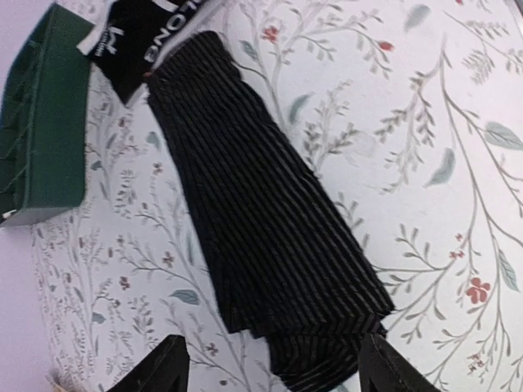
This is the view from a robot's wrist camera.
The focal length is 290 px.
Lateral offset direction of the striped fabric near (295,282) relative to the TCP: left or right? I'm going with right.
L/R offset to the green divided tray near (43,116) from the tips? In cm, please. Should be 26.7 centimeters left.
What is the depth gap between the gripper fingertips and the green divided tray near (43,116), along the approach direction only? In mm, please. About 213 millimeters.
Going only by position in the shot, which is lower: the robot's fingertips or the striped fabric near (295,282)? In the shot, the robot's fingertips appear lower than the striped fabric near (295,282).
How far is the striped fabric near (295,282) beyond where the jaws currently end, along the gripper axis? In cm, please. About 7.4 centimeters.
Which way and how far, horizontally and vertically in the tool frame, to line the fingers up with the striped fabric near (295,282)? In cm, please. Move 1.3 centimeters right and 3.1 centimeters down.
